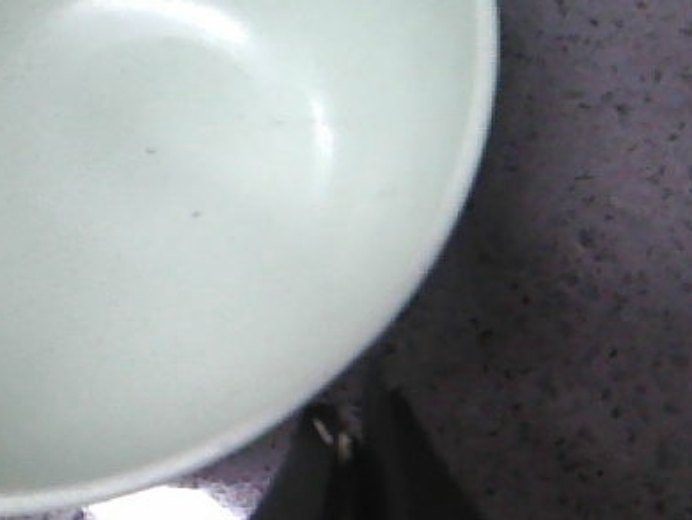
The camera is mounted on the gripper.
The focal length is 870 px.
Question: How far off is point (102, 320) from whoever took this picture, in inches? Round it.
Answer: Maybe 6 in.

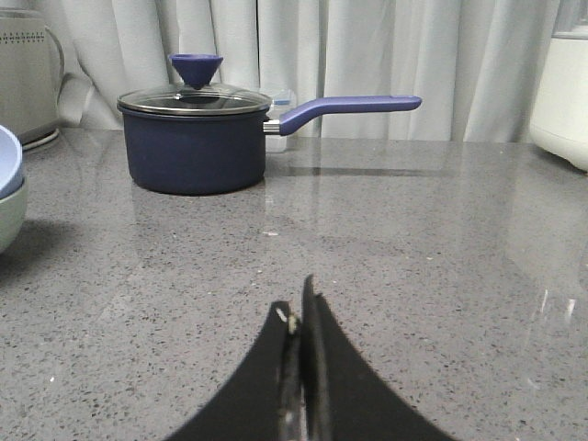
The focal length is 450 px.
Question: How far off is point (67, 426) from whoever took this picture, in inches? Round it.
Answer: Maybe 8 in.

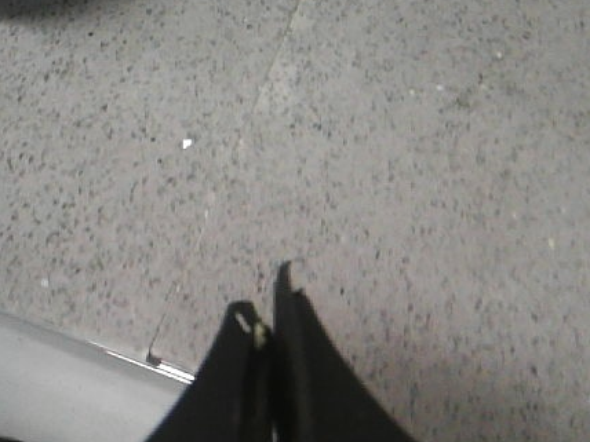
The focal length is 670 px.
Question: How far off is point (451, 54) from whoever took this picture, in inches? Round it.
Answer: Maybe 11 in.

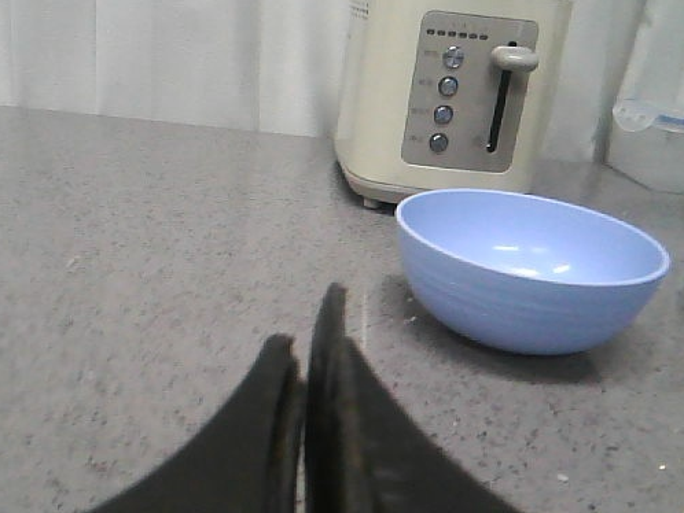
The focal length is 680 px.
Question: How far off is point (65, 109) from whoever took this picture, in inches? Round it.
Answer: Maybe 29 in.

